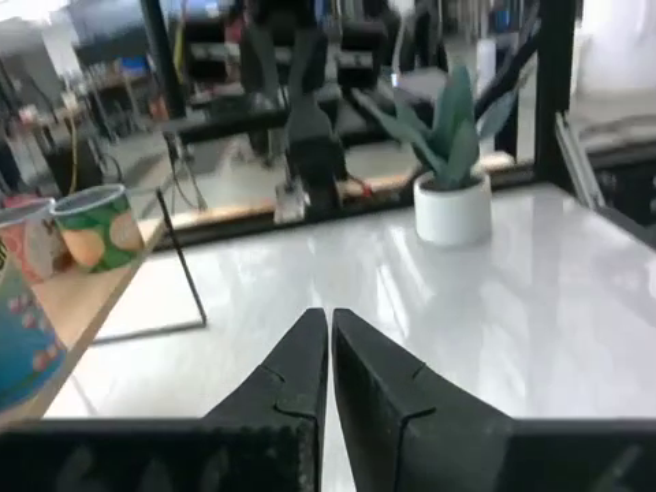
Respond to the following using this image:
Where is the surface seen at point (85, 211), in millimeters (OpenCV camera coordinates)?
(-197, -28, 342)

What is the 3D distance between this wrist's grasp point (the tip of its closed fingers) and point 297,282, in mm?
478

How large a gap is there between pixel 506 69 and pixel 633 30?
3627mm

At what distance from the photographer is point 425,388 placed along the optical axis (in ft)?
0.222

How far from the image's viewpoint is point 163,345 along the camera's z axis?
50.6cm

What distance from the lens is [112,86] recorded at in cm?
448.7

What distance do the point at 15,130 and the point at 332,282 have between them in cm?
441.8

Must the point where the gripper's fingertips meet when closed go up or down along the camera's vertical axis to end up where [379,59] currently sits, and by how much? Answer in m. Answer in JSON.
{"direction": "up", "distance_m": 0.191}

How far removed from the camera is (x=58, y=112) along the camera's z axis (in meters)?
4.253

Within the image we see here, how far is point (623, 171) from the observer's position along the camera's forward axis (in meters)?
0.716

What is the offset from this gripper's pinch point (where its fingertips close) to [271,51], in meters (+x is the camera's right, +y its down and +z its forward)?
(-0.049, -0.185, 0.262)

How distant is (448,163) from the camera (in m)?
0.557

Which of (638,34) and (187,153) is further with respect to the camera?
(638,34)

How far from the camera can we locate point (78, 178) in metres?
4.118

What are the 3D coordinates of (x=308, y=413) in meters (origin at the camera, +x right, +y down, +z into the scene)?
(-0.003, 0.022, 0.059)

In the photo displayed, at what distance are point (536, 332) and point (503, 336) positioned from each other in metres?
0.029

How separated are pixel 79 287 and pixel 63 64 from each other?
5065mm

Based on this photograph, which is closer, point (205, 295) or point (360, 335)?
point (360, 335)

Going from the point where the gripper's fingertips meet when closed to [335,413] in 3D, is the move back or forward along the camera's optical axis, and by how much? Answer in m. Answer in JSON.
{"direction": "forward", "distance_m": 0.268}

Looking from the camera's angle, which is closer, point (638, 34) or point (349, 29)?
point (349, 29)

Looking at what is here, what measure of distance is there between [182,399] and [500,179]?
0.582 metres

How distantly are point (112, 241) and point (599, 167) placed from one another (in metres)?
0.703

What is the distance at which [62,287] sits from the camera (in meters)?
0.351

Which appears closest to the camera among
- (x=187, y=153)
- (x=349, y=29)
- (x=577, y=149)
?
(x=349, y=29)

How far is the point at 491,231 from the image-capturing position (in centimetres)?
61.7

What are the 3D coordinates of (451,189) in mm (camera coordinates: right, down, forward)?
(159, -73, 593)

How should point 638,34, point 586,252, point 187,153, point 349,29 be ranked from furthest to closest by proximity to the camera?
point 638,34, point 187,153, point 586,252, point 349,29
